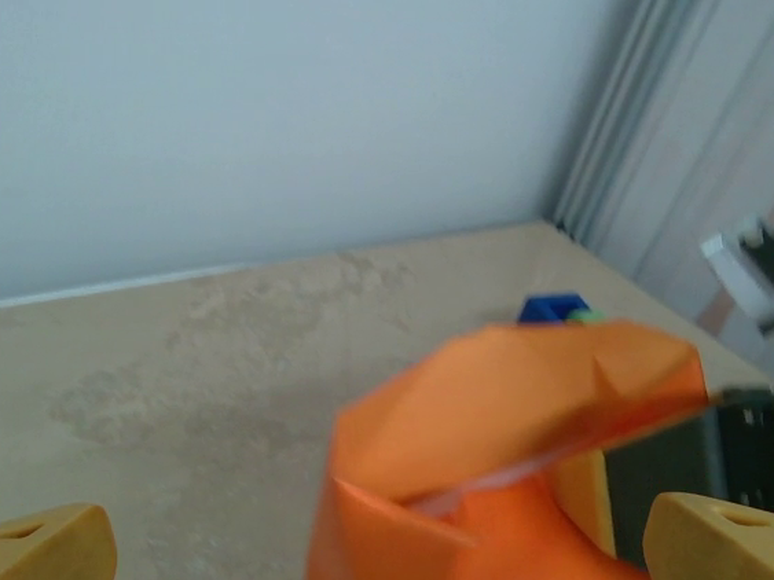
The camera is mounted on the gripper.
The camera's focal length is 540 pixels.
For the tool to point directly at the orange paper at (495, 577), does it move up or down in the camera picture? down
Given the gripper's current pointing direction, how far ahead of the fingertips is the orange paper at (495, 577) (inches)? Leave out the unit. 2.1
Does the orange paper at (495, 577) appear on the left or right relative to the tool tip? right
